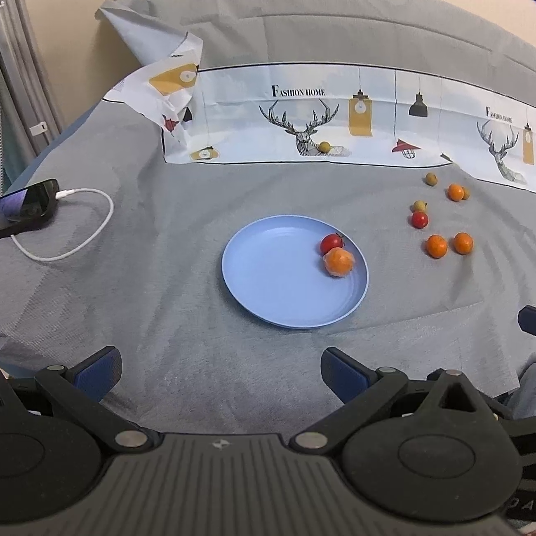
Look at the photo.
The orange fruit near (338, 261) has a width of 0.039m.
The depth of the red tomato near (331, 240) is 0.411m.
